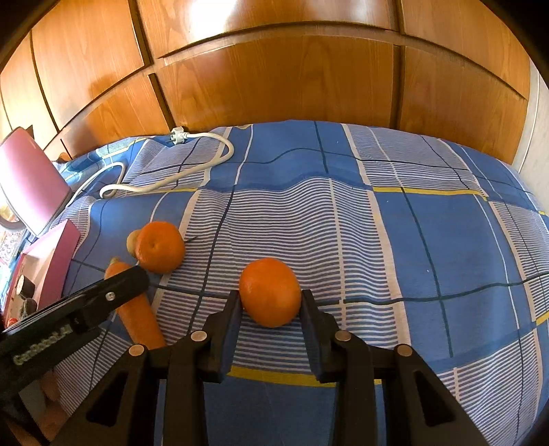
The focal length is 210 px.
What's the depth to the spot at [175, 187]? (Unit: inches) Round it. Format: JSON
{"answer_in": 8}
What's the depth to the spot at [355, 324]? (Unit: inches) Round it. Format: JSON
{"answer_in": 4}
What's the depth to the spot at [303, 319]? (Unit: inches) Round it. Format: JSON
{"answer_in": 4}
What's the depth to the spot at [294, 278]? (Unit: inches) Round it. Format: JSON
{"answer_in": 4}
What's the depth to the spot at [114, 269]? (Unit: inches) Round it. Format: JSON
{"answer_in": 5}
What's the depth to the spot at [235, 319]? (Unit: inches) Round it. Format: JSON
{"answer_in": 4}
